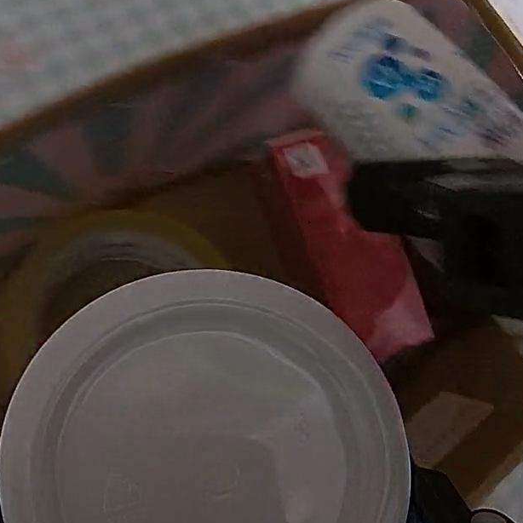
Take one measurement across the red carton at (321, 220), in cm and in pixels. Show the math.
Actual size: about 10.7 cm
Edges: (269, 141), (405, 348)
Apparent size = sqrt((405 - 269)^2 + (348 - 141)^2) = 248 px
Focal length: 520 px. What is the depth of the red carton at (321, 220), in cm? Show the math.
Depth = focal length * actual size / apparent size = 520 * 10.7 / 248 = 22.4 cm
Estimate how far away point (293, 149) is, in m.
0.220
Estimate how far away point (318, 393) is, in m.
0.095
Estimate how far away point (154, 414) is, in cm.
9.2
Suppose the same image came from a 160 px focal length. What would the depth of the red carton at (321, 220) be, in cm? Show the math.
Depth = focal length * actual size / apparent size = 160 * 10.7 / 248 = 6.9 cm
